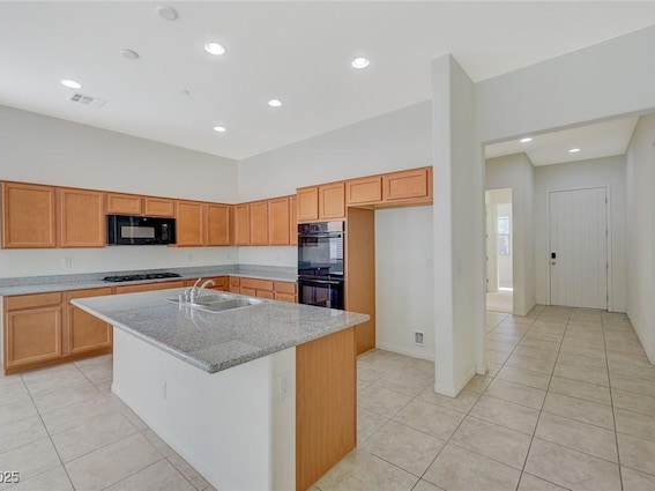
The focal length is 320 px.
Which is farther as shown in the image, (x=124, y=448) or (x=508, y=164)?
(x=508, y=164)

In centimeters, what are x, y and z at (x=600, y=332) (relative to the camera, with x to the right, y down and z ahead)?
(406, 129, 489)

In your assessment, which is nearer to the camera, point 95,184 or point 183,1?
point 183,1

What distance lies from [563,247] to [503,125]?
4.65 meters

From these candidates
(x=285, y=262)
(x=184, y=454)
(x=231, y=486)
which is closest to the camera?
(x=231, y=486)

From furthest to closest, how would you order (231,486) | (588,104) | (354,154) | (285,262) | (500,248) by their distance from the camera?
1. (500,248)
2. (285,262)
3. (354,154)
4. (588,104)
5. (231,486)

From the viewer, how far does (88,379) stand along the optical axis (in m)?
3.42

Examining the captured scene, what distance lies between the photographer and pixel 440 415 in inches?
106

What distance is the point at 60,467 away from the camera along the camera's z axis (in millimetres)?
2082

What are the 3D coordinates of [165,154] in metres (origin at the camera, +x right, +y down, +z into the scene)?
(-2.71, -1.53, 5.40)

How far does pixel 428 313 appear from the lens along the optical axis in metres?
3.93

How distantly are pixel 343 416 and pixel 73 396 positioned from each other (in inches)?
105

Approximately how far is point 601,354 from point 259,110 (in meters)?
5.16

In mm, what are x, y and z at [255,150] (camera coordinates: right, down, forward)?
(-1301, -1719, 5874)

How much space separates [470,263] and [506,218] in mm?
7456

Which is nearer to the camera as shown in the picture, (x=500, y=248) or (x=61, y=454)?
(x=61, y=454)

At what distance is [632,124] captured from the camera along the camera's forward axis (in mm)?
4518

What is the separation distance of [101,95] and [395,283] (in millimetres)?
4095

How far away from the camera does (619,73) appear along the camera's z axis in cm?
272

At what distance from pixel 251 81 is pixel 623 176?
678 cm

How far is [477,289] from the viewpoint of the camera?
3.50 metres

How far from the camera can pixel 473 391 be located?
10.2ft

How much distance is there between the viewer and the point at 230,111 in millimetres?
4098
